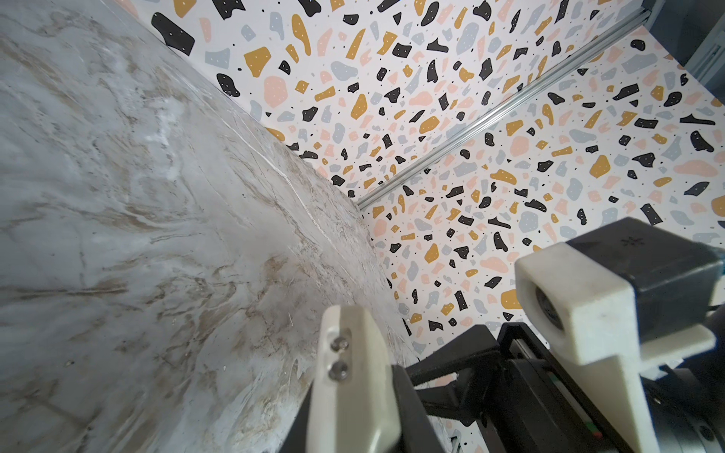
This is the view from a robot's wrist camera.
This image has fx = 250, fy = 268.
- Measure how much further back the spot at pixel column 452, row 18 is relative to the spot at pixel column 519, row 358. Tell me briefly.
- Estimated 388 millimeters.
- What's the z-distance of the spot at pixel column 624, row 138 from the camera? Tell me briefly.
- About 685 millimeters.
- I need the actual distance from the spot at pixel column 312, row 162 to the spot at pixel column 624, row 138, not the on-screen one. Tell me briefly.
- Somewhere around 850 millimeters.
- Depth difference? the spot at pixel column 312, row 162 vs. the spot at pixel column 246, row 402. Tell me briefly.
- Close to 492 millimeters.
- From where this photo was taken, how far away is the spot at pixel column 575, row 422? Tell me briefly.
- 115 millimeters, roughly.
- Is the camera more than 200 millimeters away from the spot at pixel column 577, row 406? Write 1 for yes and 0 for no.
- 0
